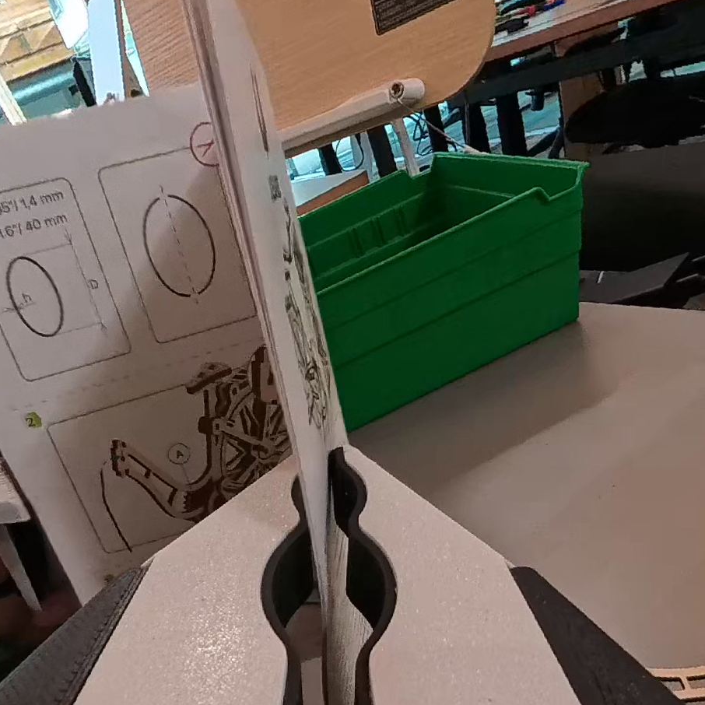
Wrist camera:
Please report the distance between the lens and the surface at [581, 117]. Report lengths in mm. The depth is 2360 millimeters.
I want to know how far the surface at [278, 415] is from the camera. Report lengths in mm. Its depth is about 170 millimeters.
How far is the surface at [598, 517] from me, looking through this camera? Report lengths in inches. I'd estimate 11.3 inches.
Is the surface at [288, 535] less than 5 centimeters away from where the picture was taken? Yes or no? no
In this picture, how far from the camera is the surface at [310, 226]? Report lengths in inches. Its depth is about 23.3 inches.
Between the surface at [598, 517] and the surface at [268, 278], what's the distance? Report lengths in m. 0.237 meters
